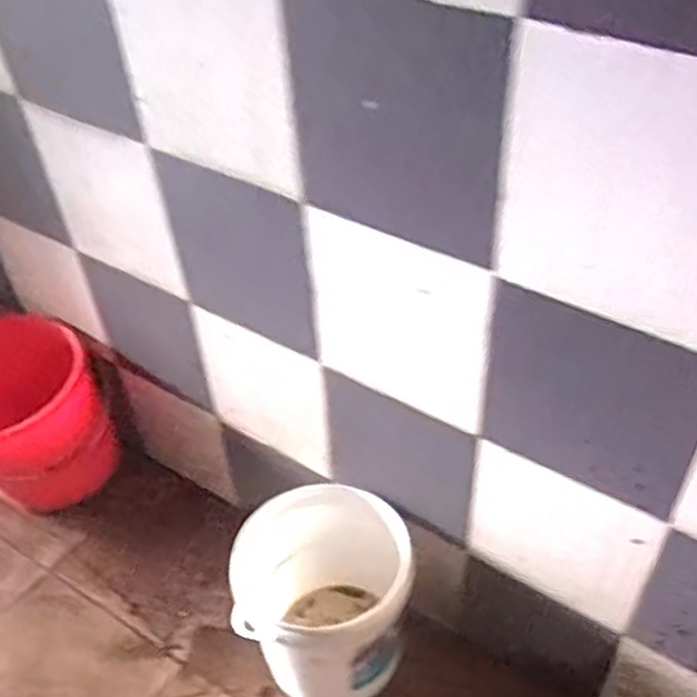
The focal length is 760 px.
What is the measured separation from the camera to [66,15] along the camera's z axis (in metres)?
1.15

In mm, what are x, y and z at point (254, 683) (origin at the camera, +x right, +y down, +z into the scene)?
(-187, 667, 1498)

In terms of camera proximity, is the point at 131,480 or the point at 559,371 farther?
the point at 131,480

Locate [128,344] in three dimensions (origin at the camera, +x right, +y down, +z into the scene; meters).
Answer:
(-0.442, -0.005, 1.609)

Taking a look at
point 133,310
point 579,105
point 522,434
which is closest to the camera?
point 579,105

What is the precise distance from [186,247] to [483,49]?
26.82 inches

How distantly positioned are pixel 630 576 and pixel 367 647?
1.543 ft

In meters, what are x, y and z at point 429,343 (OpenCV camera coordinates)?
(0.118, -0.006, 1.103)

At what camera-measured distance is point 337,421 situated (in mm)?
1348

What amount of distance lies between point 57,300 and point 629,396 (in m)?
1.25

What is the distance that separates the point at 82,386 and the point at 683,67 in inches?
56.38

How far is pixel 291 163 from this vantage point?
3.455 ft

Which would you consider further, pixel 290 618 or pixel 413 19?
pixel 290 618

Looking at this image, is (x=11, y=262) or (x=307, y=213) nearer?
(x=307, y=213)

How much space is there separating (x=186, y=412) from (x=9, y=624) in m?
0.55

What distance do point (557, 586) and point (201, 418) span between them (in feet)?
2.83

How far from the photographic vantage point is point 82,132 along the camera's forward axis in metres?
1.30

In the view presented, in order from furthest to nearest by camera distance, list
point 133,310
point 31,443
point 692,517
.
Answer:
point 31,443, point 133,310, point 692,517

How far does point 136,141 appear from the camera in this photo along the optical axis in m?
1.22

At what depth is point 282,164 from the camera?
1.06 metres

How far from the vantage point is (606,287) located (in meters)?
0.87

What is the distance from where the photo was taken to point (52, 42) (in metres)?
1.20

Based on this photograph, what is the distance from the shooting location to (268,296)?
4.145ft
